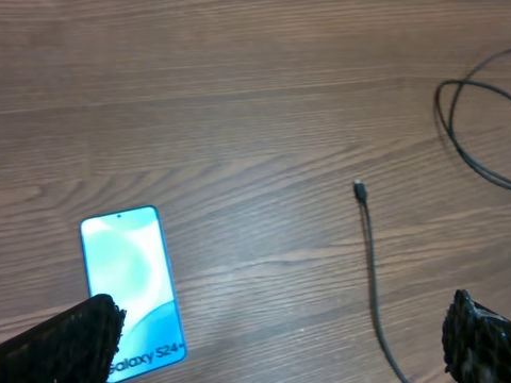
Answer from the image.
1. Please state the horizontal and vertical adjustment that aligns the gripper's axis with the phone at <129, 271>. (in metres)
0.156 m left; 0.148 m down.
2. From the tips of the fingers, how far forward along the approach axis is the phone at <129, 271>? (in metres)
0.200 m.
